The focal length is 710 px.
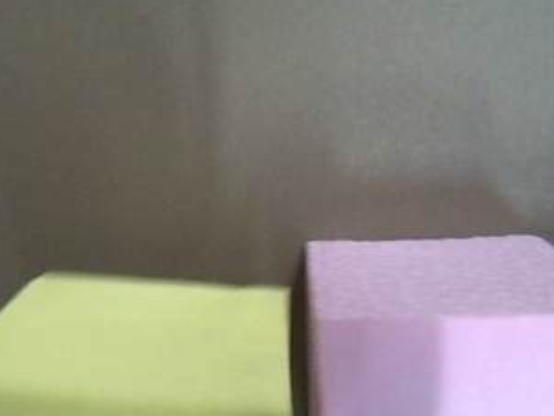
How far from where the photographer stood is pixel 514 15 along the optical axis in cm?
18.4

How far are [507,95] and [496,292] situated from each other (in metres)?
0.058

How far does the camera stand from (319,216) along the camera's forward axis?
194mm

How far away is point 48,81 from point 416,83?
3.83 inches

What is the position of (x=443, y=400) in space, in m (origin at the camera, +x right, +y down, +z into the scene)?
(0.032, 0.038, 0.144)

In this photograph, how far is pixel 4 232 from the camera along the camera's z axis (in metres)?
0.195

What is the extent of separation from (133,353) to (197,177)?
0.229 ft

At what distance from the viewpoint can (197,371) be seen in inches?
5.02

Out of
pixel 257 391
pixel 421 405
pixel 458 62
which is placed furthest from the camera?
pixel 458 62

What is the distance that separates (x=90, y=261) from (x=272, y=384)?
88mm

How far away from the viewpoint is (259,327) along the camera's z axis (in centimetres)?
15.1

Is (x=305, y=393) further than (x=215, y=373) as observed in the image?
Yes

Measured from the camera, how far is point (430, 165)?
19.1cm

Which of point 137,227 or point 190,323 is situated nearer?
point 190,323

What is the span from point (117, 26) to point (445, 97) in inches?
3.43

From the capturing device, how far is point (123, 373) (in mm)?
124

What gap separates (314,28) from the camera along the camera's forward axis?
18.5 cm

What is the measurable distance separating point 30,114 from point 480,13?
4.73 inches

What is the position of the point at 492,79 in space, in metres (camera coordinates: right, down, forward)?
(0.053, -0.032, 0.187)

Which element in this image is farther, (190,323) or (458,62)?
(458,62)

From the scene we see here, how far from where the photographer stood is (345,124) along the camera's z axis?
18.9 cm

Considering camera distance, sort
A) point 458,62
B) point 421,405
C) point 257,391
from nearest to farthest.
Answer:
point 257,391
point 421,405
point 458,62

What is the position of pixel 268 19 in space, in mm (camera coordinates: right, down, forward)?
(-3, -49, 184)
